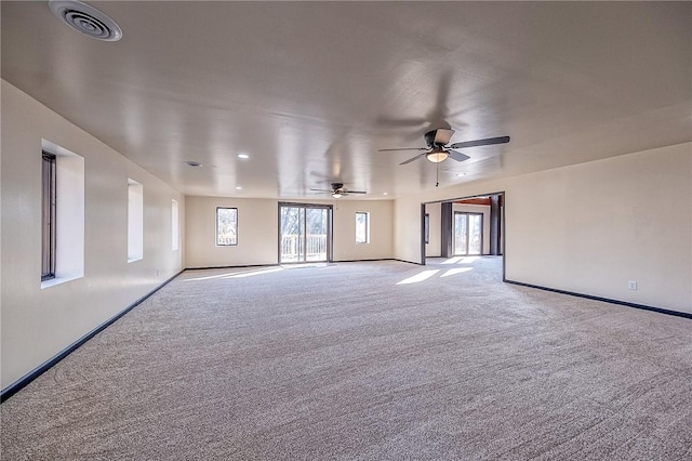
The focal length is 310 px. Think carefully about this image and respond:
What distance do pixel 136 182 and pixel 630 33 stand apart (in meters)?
5.88

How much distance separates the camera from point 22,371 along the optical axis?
93.0 inches

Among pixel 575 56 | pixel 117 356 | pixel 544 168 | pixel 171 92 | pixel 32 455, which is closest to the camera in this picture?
pixel 32 455

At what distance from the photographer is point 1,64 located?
1997 mm

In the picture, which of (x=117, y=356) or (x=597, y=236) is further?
(x=597, y=236)

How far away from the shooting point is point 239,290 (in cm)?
600

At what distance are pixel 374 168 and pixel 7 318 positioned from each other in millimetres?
4649

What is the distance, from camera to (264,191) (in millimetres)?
8109

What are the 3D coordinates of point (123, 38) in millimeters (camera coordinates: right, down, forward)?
(-1251, -1081, 1739)

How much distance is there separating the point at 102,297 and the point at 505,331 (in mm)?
4781

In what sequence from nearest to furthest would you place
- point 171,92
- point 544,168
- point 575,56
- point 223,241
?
point 575,56, point 171,92, point 544,168, point 223,241

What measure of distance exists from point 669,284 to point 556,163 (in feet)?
7.46

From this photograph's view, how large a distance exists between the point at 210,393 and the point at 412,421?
1455 mm

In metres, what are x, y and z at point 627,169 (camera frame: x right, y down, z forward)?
(4.19, -0.91, 4.59)

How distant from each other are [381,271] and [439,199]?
103 inches

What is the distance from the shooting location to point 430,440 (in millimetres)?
1764

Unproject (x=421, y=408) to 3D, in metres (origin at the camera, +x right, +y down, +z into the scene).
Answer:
(0.51, 1.20, 2.08)

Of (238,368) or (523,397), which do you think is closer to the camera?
(523,397)

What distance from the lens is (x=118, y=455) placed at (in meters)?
1.65

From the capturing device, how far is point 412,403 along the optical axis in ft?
7.02

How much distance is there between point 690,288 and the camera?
4031mm

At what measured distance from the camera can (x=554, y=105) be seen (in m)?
2.76

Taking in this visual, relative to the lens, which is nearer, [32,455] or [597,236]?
[32,455]
